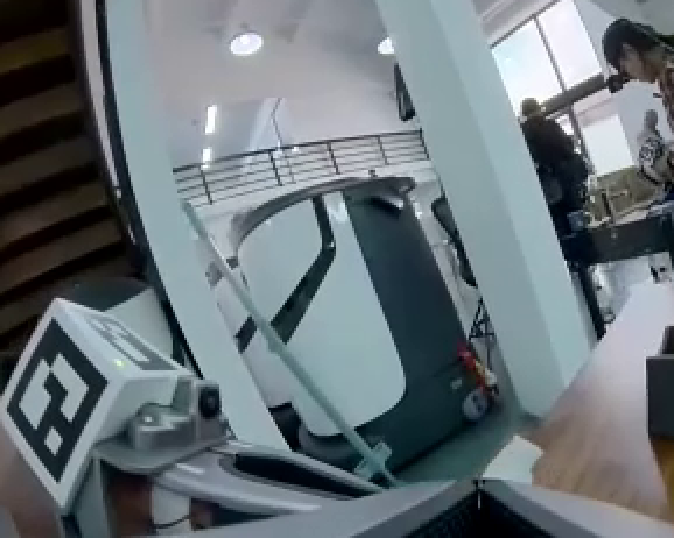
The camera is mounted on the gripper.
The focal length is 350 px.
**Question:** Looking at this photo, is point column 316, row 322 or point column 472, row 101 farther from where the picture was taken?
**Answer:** Point column 316, row 322

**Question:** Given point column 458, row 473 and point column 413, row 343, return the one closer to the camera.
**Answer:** Point column 458, row 473

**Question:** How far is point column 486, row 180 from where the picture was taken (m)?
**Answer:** 0.955 m

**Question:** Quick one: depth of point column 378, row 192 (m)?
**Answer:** 1.281 m

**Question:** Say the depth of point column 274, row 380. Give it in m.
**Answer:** 1.780 m

